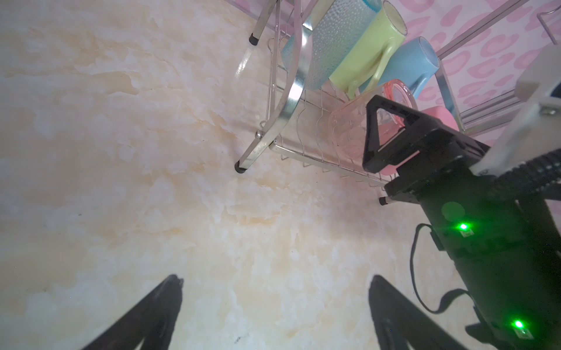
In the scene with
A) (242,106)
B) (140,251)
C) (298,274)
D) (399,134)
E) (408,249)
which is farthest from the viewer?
(408,249)

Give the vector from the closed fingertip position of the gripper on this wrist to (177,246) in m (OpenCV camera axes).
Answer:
(-0.100, 0.020, 0.112)

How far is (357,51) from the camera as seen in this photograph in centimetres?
29.3

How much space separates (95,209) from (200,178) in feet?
0.324

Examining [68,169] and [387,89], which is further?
[387,89]

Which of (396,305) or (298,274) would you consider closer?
(396,305)

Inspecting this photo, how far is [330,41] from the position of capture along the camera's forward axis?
0.241 m

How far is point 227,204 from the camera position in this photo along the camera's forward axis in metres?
0.245

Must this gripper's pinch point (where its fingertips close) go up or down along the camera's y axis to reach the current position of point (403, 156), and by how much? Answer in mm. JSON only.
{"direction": "up", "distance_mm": 65}

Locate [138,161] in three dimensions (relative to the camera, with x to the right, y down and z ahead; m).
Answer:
(-0.144, -0.013, 0.210)

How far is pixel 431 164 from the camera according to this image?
15.4 cm

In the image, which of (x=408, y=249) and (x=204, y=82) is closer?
(x=204, y=82)

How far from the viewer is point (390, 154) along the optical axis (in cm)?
16.9

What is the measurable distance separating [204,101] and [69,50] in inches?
5.46

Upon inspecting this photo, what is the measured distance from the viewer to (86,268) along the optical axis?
0.555 ft

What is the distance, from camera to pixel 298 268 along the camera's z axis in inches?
10.59

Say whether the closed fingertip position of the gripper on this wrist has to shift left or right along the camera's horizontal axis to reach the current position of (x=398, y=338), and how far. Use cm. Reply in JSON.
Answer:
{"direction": "right", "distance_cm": 5.0}

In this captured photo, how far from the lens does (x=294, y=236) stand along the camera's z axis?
28.0 cm

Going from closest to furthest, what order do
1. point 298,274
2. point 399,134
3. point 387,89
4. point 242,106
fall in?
point 399,134 < point 387,89 < point 298,274 < point 242,106

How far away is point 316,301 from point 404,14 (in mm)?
524

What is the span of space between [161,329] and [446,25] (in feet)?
2.071

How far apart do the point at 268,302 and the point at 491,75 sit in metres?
0.751

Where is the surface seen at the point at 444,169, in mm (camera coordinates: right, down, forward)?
(133, -4, 151)

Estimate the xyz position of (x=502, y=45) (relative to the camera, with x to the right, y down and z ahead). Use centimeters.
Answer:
(52.1, -27.5, 44.4)

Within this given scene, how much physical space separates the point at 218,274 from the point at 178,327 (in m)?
0.055

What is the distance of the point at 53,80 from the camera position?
194 mm

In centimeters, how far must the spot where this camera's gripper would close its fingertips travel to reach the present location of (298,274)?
19.2
